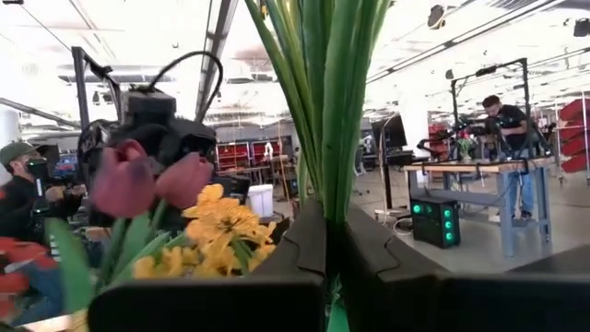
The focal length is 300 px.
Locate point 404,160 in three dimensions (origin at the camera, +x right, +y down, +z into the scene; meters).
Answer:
(1.469, -0.036, 3.998)

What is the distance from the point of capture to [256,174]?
5274 mm

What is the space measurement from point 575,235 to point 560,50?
111.04 inches

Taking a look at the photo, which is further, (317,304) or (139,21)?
(139,21)

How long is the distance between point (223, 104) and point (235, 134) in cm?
54.9

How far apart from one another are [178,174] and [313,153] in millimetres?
161

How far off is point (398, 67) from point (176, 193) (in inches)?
204.05

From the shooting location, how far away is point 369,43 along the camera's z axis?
0.09m

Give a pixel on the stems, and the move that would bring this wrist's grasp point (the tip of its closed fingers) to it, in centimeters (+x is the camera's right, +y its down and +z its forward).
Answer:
(322, 101), offset (-0.2, -3.8, -1.6)

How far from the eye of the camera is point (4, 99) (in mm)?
3987

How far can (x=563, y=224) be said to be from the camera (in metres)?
3.16

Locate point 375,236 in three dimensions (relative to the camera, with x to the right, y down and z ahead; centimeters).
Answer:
(2.0, 1.8, 7.3)

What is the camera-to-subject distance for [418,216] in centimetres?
338.6

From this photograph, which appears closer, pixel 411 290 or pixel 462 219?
pixel 411 290

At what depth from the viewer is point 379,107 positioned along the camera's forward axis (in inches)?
204.76

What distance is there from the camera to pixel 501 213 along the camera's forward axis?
9.202ft

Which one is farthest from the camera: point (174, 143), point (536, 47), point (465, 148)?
point (536, 47)

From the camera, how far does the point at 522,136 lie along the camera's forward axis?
3.03 metres
